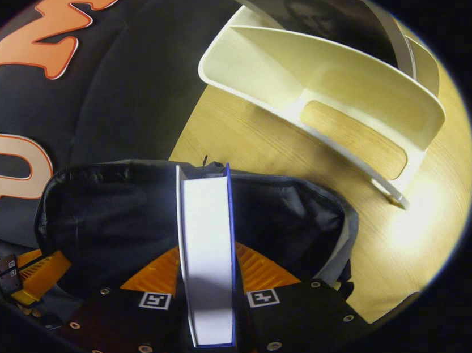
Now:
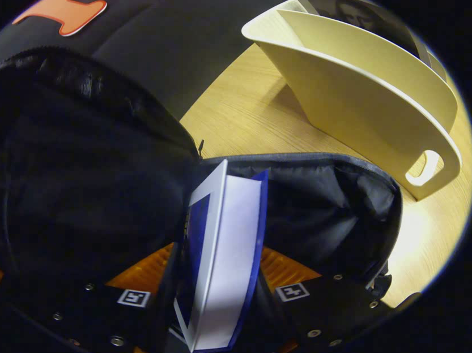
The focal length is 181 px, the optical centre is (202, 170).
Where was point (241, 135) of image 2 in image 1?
[235, 140]
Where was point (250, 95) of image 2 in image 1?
[239, 98]
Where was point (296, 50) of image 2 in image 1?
[240, 95]
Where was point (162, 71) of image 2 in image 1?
[155, 87]
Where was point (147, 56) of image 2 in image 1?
[137, 78]
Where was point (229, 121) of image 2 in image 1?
[224, 126]
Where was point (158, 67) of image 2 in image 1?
[151, 84]
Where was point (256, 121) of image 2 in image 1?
[246, 125]
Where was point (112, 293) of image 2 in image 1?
on the gripper
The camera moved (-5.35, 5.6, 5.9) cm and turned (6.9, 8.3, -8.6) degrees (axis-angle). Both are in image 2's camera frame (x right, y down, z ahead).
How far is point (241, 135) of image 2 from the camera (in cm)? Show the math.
Match in image 1: (235, 140)
Lens distortion: too large to triangulate
Estimated depth: about 34.0 cm
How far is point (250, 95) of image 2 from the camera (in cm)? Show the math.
Match in image 1: (239, 98)
Lens distortion: too large to triangulate
Estimated depth: about 35.9 cm
